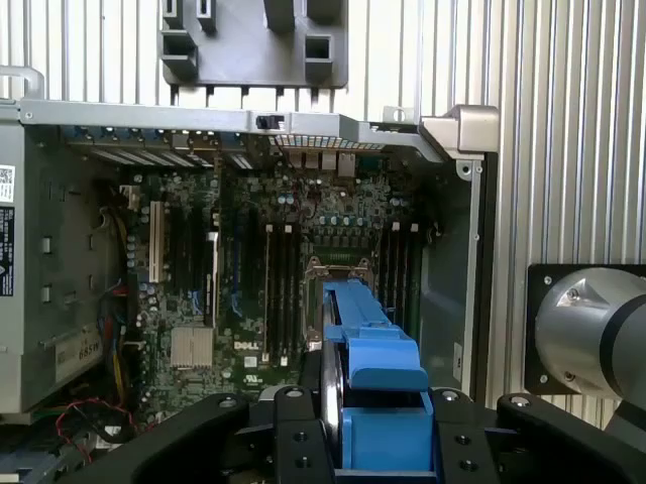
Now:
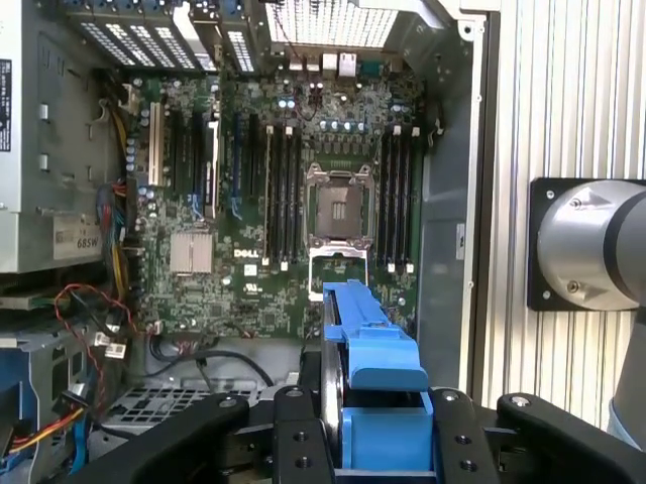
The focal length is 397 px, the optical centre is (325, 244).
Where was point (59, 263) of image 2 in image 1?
[60, 384]
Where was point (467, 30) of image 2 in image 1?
[465, 170]
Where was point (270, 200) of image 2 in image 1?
[269, 294]
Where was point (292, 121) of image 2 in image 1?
[291, 216]
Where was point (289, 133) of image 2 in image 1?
[288, 231]
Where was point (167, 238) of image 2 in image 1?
[167, 331]
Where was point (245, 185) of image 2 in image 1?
[245, 279]
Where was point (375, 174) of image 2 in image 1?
[374, 267]
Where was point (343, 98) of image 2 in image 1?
[342, 193]
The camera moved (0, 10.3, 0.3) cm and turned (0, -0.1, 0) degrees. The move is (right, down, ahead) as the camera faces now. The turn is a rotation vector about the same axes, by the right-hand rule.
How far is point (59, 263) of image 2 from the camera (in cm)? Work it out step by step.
Same point in image 1: (60, 384)
Lens distortion: small
Corrected for the turn = (60, 384) rotated by (0, 0.1, 0) degrees = (61, 384)
Shift in y = 384 - 263 = 121 px
Pixels from centre = 384 - 244 = 140 px
Depth = (focal length * move down - pixels from centre * move ahead) / shift = (397 * 10.3 - 140 * 0.3) / 121 = (4089.1 - 42) / 121 = 4047.1 / 121 = 33.4 cm
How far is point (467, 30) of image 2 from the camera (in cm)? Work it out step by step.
Same point in image 1: (465, 170)
Lens distortion: small
Corrected for the turn = (465, 170) rotated by (0, 0.1, 0) degrees = (466, 170)
Shift in y = 170 - 30 = 140 px
Pixels from centre = 170 - 244 = -74 px
Depth = (focal length * move down - pixels from centre * move ahead) / shift = (397 * 10.3 - (-74) * 0.3) / 140 = (4089.1 - (-22.2)) / 140 = 4111.3 / 140 = 29.4 cm
